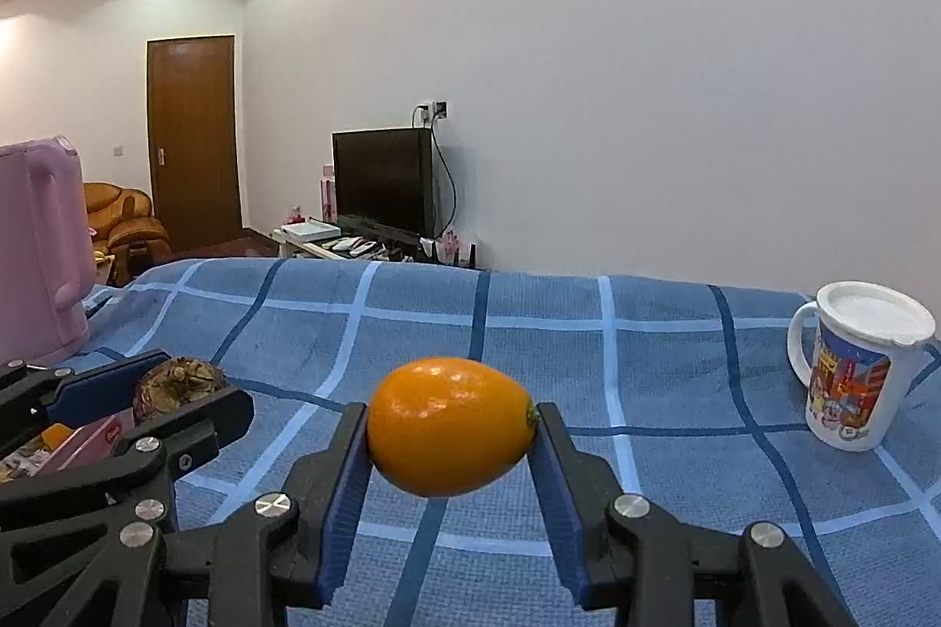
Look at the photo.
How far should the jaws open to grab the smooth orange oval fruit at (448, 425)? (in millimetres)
39 millimetres

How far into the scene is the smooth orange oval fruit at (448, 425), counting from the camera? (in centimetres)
9.9 centimetres

